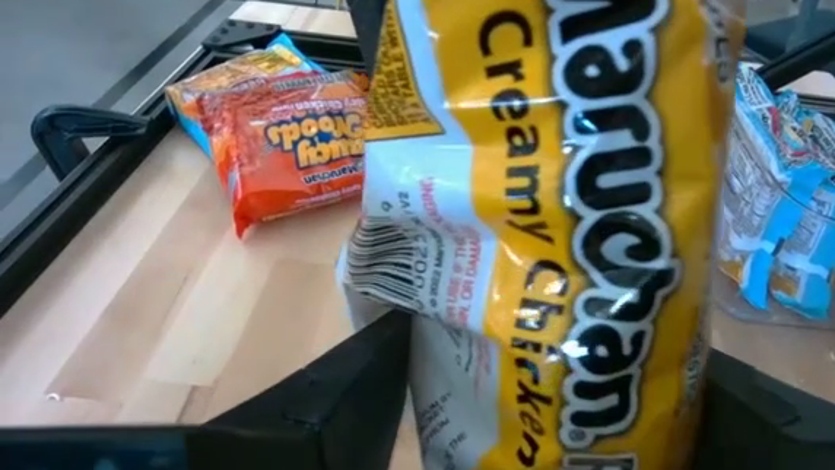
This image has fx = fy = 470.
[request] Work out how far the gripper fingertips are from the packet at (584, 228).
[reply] 4.9 cm
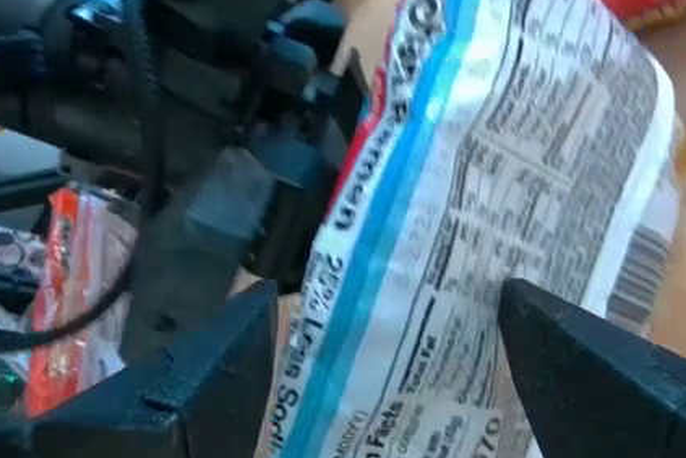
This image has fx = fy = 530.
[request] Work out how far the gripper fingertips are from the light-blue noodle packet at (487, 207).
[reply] 2.7 cm
